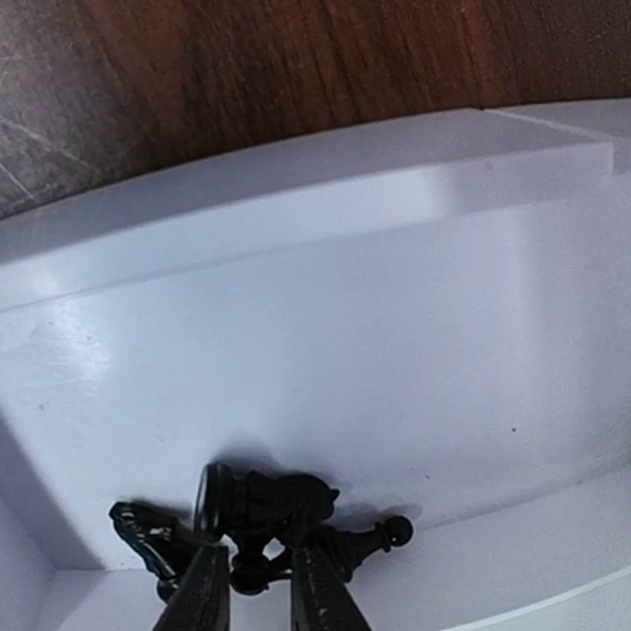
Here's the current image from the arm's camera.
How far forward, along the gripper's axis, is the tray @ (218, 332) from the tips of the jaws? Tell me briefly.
Roughly 0.020 m.
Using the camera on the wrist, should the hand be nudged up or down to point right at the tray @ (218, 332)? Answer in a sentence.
Go up to aim at the tray @ (218, 332).
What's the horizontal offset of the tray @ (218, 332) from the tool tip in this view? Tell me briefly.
For the tray @ (218, 332): 0.008 m left.
